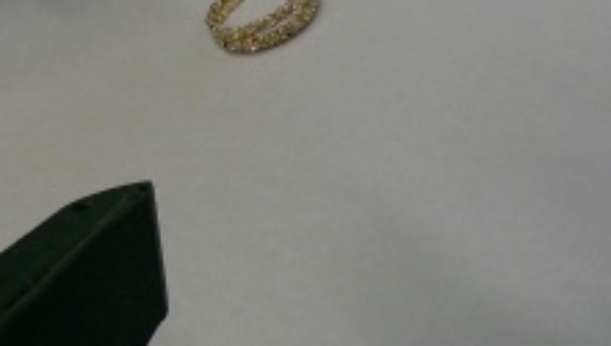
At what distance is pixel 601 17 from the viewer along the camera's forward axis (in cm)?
17.7

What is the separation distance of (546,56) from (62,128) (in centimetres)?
17.1

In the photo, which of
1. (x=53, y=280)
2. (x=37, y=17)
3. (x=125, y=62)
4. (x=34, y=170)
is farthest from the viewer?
(x=37, y=17)

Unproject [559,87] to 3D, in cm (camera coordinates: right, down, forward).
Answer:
(7.4, -2.5, 16.5)

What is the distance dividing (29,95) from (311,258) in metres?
0.155

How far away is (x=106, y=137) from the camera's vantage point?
21.9 cm

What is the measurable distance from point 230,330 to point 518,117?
9.6 centimetres

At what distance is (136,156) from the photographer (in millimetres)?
207

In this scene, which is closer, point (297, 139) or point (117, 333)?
point (117, 333)

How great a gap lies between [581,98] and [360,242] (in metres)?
0.074

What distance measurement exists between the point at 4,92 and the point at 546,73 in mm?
212

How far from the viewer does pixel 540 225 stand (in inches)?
5.50

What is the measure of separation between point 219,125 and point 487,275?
0.343 feet

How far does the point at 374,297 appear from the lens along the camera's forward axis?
144 millimetres

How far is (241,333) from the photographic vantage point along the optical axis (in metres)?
0.150

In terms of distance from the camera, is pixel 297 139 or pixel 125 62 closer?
pixel 297 139

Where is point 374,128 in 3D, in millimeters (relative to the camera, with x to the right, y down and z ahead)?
(21, -13, 179)

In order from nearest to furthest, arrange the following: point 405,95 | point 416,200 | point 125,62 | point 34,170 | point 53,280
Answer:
point 53,280 < point 416,200 < point 405,95 < point 34,170 < point 125,62

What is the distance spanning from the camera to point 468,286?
137mm

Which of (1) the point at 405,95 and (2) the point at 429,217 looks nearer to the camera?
(2) the point at 429,217

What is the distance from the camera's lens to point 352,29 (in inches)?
8.40

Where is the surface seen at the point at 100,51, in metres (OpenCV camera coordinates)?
(-0.082, -0.050, 0.258)

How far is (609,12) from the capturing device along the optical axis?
0.177 metres
